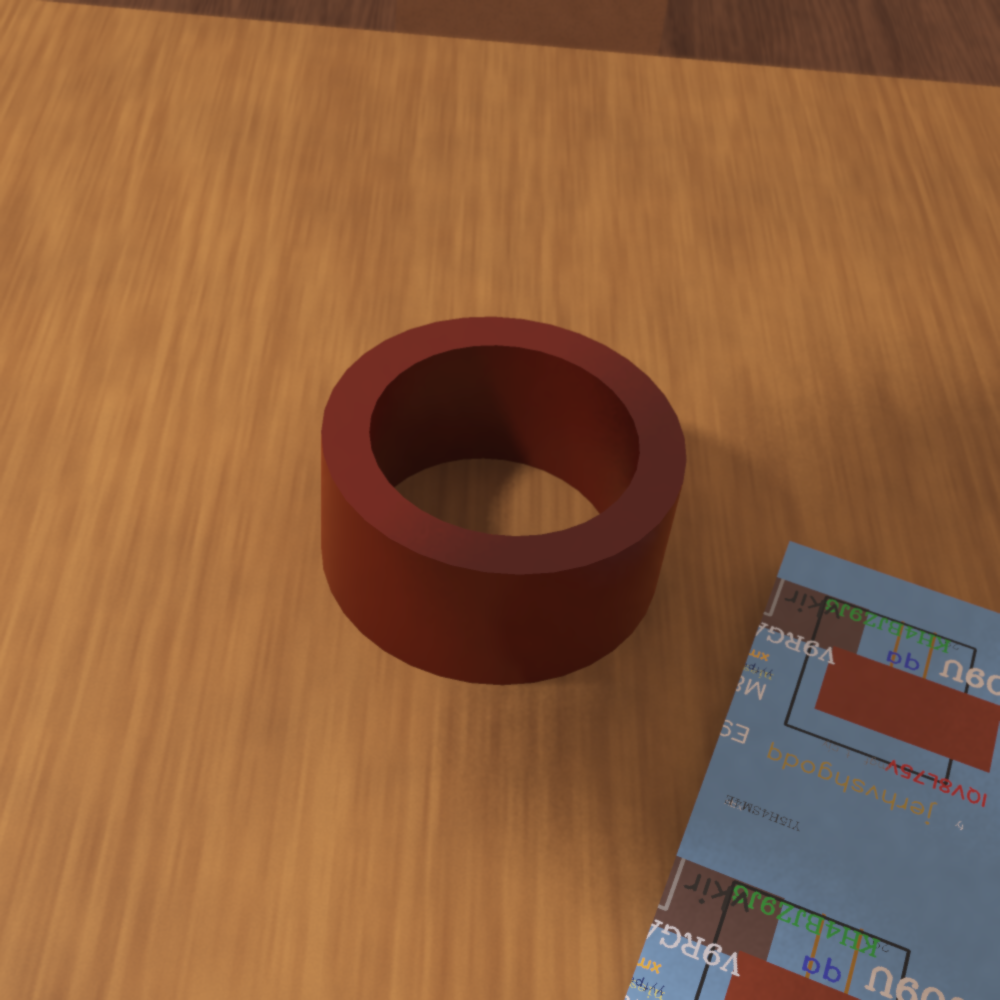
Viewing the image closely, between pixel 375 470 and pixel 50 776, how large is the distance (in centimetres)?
11.6

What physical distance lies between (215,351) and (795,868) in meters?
0.26

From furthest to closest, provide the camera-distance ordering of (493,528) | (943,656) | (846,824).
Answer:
(493,528), (943,656), (846,824)

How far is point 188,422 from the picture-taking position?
47.3 cm

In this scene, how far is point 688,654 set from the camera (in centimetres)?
42.7

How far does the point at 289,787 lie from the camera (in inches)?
15.15

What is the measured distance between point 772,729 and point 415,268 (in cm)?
22.9

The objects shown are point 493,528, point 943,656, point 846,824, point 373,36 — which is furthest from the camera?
point 373,36

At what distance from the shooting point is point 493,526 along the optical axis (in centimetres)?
45.4

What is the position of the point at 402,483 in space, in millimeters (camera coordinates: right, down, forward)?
(-31, -5, 463)

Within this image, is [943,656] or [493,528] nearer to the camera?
[943,656]

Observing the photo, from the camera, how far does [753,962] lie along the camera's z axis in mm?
349

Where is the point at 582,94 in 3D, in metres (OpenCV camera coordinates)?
(0.035, -0.173, 0.629)

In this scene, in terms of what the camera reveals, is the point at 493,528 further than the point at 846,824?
Yes

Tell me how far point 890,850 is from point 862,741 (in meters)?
0.03

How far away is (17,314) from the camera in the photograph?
50.1cm

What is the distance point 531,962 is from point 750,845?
6.2 cm

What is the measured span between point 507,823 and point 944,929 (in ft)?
0.36

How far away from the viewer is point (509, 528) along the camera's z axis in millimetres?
454

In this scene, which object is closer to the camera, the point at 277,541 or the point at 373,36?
the point at 277,541

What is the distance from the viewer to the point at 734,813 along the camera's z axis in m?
0.38

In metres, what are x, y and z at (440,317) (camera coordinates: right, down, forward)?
(-0.021, -0.064, 0.520)

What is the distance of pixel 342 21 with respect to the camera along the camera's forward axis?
7.046 feet
